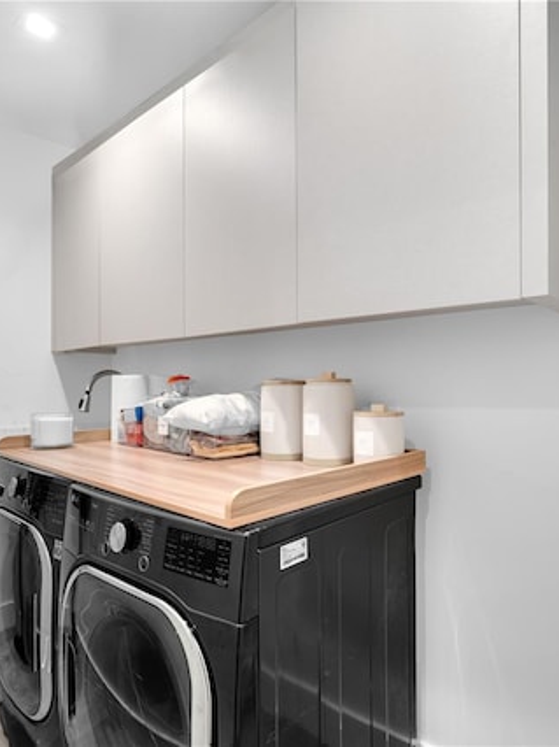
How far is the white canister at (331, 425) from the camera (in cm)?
133.5
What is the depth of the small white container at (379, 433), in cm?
130.3
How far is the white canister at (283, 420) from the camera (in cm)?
143.9
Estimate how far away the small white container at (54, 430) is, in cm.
186.4
